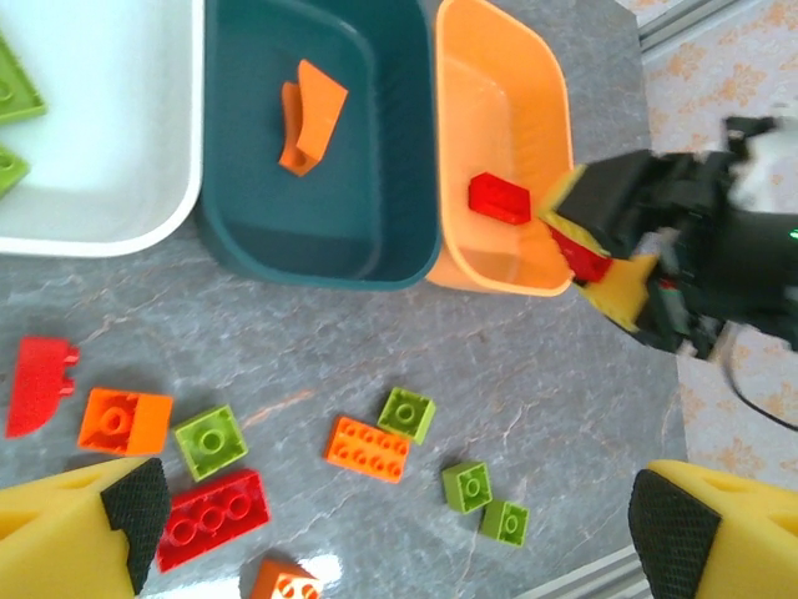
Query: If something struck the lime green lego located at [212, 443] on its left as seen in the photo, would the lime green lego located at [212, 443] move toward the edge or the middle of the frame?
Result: the middle
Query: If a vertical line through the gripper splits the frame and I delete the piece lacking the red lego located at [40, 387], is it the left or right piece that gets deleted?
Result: right
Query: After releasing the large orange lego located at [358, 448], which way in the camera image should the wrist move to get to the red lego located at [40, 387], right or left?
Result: left
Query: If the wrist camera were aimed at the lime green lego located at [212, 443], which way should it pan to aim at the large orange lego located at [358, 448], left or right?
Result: right
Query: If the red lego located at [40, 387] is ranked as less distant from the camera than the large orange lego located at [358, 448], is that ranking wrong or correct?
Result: correct
